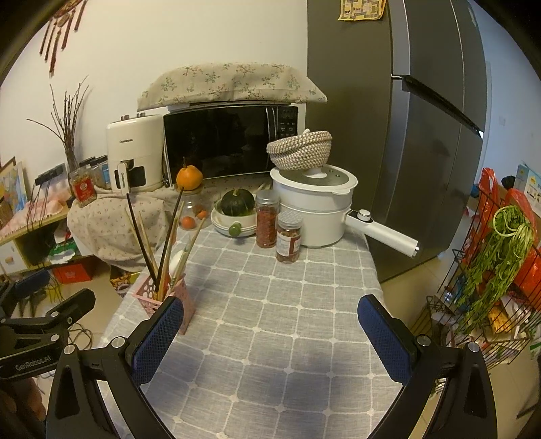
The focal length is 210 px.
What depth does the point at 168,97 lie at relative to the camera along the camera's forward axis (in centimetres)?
43.9

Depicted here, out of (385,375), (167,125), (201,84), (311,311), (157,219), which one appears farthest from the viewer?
(157,219)

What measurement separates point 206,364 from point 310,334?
19.5 centimetres

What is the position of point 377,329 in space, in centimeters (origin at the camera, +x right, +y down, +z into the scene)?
(5.0, 4.4, 8.3)

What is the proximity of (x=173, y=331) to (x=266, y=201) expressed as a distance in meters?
0.418

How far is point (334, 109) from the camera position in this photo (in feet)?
2.307

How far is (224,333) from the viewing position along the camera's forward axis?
0.351 metres

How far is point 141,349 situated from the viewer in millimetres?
62

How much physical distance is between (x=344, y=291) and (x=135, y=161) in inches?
30.04

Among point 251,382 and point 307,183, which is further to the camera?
point 307,183

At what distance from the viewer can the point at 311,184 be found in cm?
48.2

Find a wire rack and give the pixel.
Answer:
[490,270]

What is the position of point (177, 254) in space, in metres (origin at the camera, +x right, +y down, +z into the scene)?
(-0.166, 0.029, 0.338)

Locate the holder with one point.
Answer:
(159, 299)

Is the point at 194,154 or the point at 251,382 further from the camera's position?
the point at 194,154

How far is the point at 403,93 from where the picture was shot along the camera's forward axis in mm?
377

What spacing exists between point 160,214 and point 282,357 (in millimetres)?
610

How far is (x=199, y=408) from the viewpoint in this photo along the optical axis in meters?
0.225

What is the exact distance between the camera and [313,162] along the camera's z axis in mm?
481
